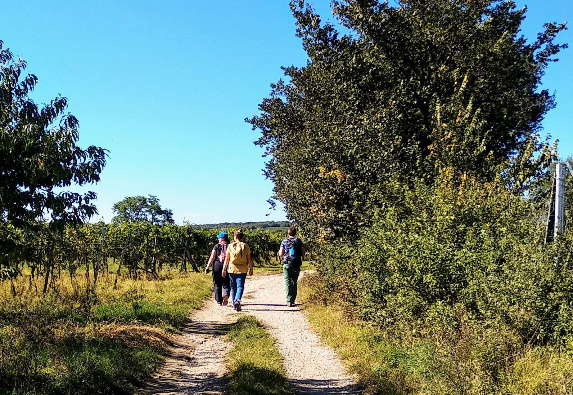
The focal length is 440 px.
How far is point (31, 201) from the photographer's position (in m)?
5.12

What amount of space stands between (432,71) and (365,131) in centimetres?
258

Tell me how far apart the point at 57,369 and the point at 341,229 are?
6624 millimetres

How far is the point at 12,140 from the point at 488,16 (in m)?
14.1

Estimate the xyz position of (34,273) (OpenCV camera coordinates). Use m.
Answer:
(-9.69, 2.93, 16.19)

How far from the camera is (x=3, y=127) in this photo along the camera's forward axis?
4844 millimetres

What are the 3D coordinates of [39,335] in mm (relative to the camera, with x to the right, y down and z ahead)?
(-3611, 2025, 6163)

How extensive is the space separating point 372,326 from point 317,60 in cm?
711

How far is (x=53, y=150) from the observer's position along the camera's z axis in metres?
5.03

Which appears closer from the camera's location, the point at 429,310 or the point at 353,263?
the point at 429,310

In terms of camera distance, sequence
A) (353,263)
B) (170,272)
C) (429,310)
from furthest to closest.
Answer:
(170,272) > (353,263) > (429,310)

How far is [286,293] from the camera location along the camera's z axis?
14.0 m

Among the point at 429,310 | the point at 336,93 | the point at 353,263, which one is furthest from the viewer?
the point at 336,93

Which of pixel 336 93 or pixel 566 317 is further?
pixel 336 93

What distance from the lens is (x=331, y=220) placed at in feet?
33.4

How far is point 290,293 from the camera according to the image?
11.7 meters

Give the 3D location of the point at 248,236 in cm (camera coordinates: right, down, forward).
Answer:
(-324, 322, 3628)

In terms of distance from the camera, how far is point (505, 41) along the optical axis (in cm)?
1334

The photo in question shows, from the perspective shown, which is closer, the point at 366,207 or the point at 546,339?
the point at 546,339

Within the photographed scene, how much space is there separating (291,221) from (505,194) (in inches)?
528

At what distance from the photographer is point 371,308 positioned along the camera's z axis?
761 cm

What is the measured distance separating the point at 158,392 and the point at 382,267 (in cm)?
377

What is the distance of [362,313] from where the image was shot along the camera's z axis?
7.99 m
